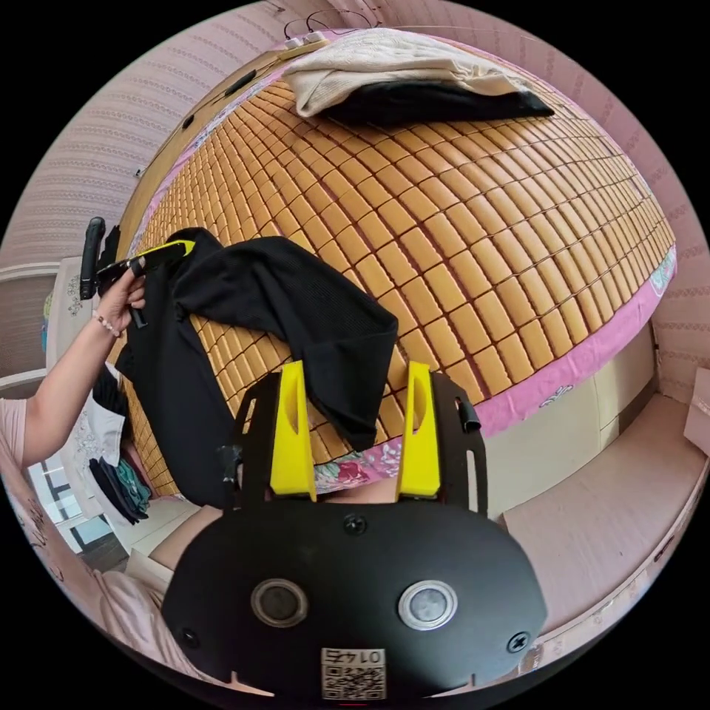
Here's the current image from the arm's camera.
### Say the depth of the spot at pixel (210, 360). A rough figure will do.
26 cm

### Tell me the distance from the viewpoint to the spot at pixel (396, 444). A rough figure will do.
19 cm

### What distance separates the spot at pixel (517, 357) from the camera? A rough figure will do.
14 cm

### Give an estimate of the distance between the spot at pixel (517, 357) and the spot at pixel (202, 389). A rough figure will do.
39 cm

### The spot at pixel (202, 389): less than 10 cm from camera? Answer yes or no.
no

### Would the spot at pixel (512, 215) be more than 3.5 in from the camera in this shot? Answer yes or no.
yes

